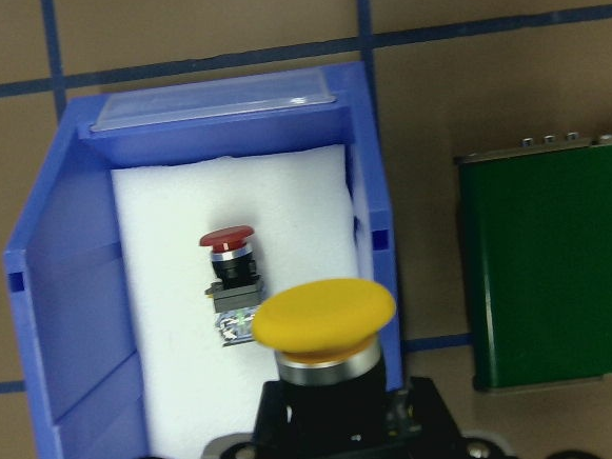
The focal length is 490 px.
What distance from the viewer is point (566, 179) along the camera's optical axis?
30.7 cm

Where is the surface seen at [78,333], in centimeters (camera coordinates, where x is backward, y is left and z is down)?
(-30.1, 13.9, 6.3)

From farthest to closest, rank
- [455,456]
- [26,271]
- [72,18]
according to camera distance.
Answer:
[72,18]
[26,271]
[455,456]

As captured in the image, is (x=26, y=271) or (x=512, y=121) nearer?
(x=26, y=271)

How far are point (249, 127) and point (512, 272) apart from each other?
196 millimetres

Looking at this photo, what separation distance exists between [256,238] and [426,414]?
243mm

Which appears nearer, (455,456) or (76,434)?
(455,456)

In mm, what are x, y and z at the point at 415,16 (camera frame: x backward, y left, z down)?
(-367, -82, -161)

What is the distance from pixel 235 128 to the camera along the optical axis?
0.32 meters

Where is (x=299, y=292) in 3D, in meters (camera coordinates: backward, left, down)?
(-0.157, 0.002, 0.020)

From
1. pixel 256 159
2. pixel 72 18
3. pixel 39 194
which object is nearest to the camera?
pixel 39 194

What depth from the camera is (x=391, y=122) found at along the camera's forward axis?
0.38 m

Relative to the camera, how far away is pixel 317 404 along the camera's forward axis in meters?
0.13

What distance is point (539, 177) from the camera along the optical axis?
30.8cm

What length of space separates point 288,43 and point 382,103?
0.09 metres

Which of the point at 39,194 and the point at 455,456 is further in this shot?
the point at 39,194

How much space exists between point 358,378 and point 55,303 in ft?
0.70

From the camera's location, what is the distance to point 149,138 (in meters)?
0.33

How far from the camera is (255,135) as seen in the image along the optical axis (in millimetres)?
332

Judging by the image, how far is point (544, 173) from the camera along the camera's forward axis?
30.7cm

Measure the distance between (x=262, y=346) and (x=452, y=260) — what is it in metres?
0.16

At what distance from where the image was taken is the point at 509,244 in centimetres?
31.4

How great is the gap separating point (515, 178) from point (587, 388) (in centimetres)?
20.6
